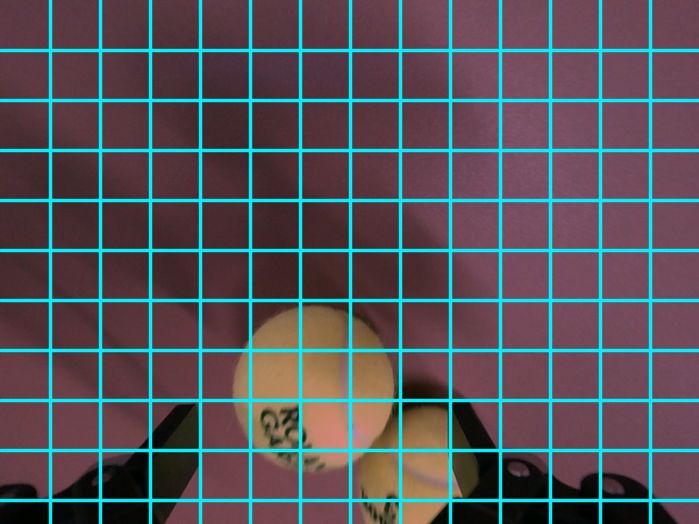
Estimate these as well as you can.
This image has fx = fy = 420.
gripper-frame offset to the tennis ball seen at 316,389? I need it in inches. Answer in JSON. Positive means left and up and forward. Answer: {"left_in": 0.1, "up_in": 0.7, "forward_in": -0.6}
